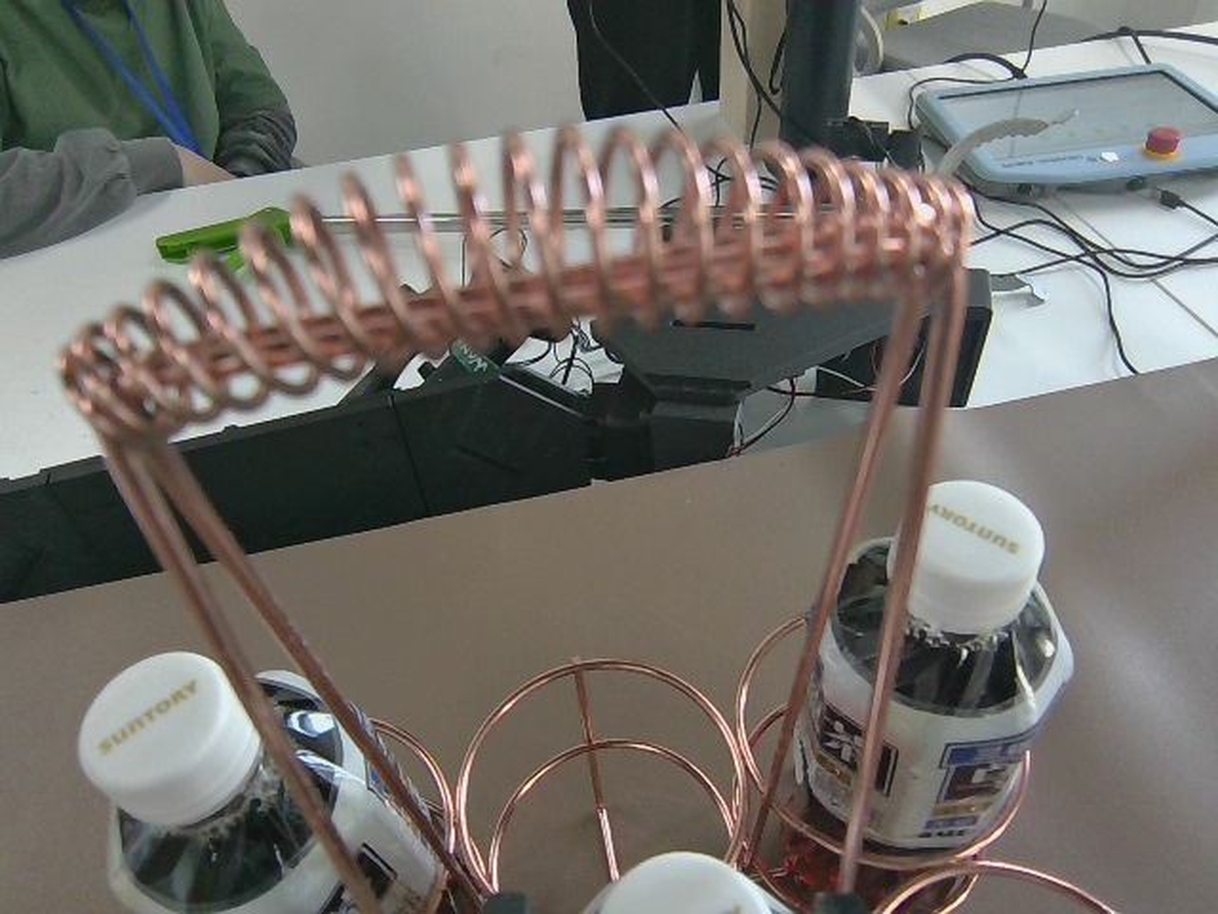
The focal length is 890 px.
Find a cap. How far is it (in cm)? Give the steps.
Position in the image: (172, 747)
Edges: (124, 670), (206, 816)
Size in the image = √((206 − 124)² + (816 − 670)²) = 167 px
Actual size ≈ 3.4 cm
Distance = focal length × actual size ÷ size in the image = 890 × 3.4 ÷ 167 = 18.1 cm
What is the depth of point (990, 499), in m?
0.198
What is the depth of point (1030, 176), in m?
0.853
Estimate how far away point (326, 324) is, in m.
0.088
